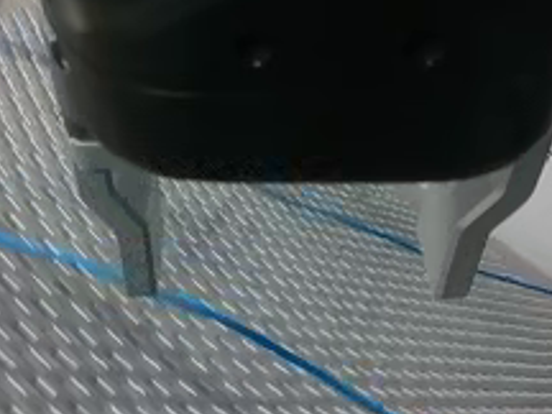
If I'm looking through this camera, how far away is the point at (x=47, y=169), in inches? 17.0 in
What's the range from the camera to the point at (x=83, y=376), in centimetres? 32.6 cm
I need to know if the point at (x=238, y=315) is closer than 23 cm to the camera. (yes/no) no
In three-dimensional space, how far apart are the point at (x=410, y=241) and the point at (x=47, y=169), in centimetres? 33.7 cm
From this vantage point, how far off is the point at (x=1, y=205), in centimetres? 38.3 cm
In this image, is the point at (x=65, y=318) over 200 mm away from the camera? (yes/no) yes
